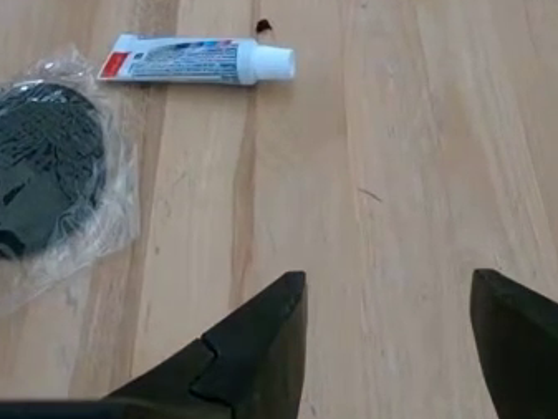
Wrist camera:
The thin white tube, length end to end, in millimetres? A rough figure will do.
104 mm
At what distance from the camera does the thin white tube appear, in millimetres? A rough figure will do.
275 mm
